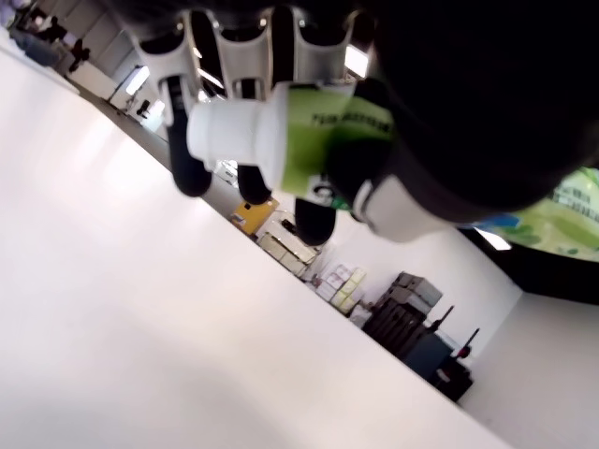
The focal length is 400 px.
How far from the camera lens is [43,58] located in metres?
0.453

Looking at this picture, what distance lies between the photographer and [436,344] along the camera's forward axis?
13.152 ft

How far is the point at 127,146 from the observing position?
0.498 meters

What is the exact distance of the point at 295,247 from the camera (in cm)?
588.3

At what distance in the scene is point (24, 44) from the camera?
0.426m

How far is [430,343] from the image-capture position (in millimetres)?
4010
